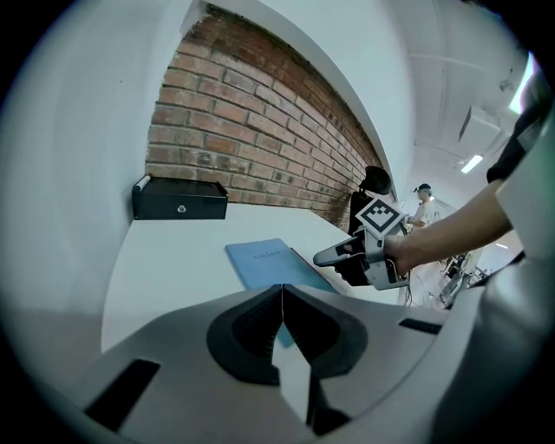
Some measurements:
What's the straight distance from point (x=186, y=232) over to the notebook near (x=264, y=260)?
~19.0 cm
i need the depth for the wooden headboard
not visible
